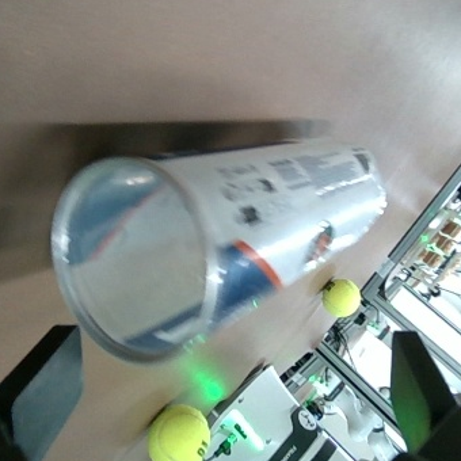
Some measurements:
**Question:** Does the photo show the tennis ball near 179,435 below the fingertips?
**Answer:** yes

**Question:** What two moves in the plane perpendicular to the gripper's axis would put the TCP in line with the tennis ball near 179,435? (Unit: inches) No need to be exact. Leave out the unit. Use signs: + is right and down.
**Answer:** (-3, 10)

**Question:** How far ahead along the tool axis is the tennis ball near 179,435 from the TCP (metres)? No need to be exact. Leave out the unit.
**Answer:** 0.36

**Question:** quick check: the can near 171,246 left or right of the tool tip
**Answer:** left

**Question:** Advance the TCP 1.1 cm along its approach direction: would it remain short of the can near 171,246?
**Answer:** yes

